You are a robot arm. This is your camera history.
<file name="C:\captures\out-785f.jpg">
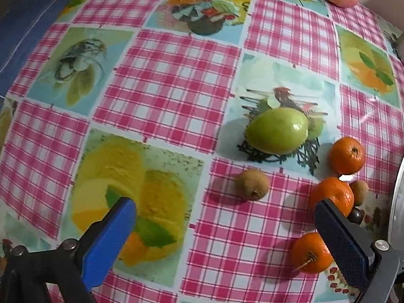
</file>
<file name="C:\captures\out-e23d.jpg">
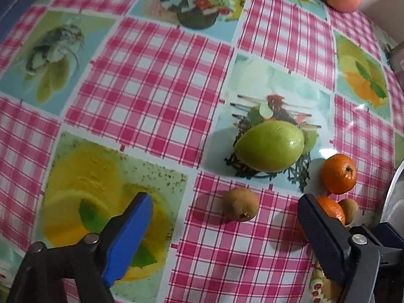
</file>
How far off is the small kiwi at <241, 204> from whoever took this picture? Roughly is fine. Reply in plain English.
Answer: The camera is 14 cm from the small kiwi at <241, 204>.
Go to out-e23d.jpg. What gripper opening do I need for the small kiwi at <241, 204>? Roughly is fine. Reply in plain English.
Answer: 3 cm, roughly.
